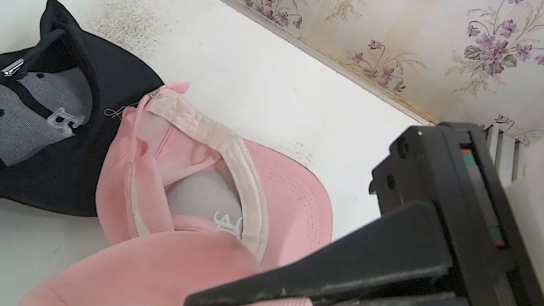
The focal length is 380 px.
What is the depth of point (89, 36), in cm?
40.7
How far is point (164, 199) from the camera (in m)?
0.367
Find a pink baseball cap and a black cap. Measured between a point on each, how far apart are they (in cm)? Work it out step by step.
Pink baseball cap: pixel (185, 179), depth ≈ 42.0 cm
Black cap: pixel (2, 125), depth ≈ 39.0 cm
Gap in the image plane ≈ 19.1 cm
Depth gap = 42.0 - 39.0 = 3.0 cm
Distance = sqrt(gap in the image plane^2 + depth gap^2) = sqrt(19.1^2 + 3.0^2) = 19.3 cm
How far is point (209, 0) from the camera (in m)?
0.598
